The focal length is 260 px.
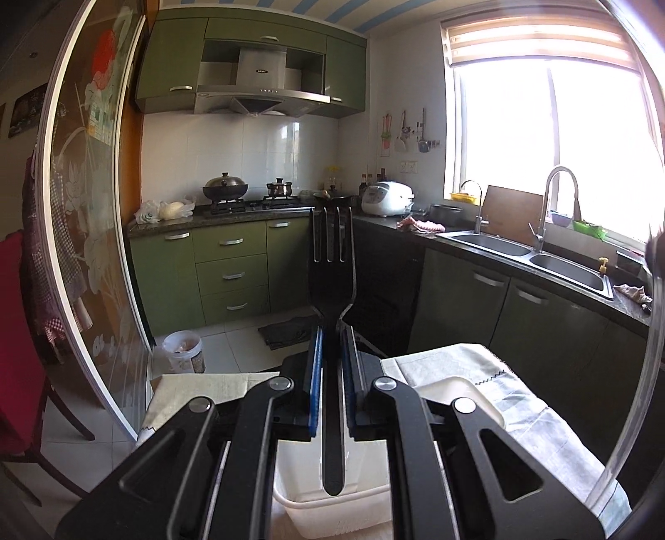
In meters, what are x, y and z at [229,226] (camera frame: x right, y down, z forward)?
(-0.601, -0.276, 1.428)

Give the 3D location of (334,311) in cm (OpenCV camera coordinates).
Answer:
(0.2, 1.9, 12.5)

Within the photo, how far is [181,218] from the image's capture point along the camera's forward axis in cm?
140.2

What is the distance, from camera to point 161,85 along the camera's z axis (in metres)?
1.003

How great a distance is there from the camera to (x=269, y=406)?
0.068m

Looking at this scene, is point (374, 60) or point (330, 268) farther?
point (374, 60)

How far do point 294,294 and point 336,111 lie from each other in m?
1.550

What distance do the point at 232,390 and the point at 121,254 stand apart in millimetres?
1221

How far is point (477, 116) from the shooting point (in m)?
1.224

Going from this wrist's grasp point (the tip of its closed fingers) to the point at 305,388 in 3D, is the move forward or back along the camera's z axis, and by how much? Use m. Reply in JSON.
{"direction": "back", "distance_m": 0.051}

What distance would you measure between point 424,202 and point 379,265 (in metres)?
0.659

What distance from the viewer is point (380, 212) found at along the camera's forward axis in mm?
1457

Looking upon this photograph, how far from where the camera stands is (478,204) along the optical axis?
127.0cm

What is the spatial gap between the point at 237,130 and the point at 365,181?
111.8 centimetres

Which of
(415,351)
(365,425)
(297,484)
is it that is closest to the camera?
(365,425)

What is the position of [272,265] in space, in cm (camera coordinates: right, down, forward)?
(-38.5, -4.5, 166.0)

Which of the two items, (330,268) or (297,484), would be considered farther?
(297,484)

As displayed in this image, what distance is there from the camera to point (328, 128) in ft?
6.853

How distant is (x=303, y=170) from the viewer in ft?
6.908

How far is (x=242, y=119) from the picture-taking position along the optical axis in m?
1.686

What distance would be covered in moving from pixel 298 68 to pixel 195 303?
2096 mm

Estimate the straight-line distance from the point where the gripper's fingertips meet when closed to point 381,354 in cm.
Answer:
138.9

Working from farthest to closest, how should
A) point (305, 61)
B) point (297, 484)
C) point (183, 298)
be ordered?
point (305, 61)
point (183, 298)
point (297, 484)

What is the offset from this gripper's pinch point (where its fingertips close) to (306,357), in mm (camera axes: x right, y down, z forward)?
(-9, -1, -33)

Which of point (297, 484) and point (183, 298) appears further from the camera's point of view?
point (183, 298)

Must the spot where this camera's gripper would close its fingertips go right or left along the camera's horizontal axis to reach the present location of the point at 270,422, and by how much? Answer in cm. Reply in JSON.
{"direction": "left", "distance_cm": 1.7}

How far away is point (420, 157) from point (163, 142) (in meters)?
1.880
